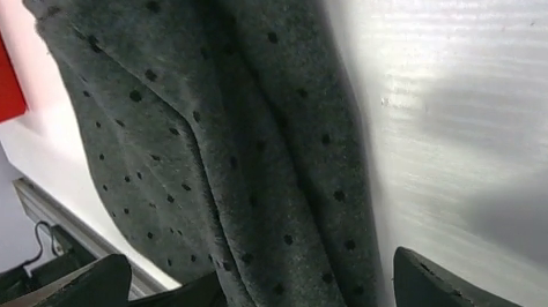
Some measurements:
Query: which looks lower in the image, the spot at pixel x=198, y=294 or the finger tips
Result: In the image, the spot at pixel x=198, y=294 appears lower than the finger tips.
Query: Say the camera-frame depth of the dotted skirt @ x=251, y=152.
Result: Approximately 174 millimetres.
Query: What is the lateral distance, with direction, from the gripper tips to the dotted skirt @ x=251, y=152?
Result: Looks like 4 millimetres left.
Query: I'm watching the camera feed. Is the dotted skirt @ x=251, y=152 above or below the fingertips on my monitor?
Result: In the frame, the dotted skirt @ x=251, y=152 is above the fingertips.
